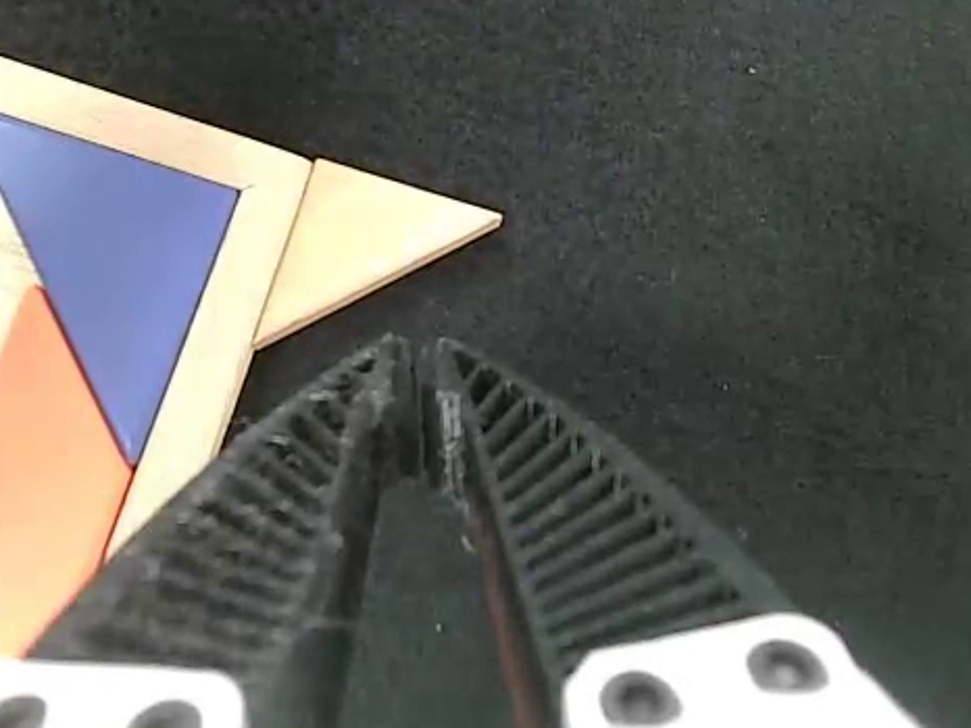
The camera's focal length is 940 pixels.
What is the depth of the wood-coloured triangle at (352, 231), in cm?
17.2
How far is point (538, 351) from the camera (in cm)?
17.5
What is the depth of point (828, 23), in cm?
20.5
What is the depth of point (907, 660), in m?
0.17
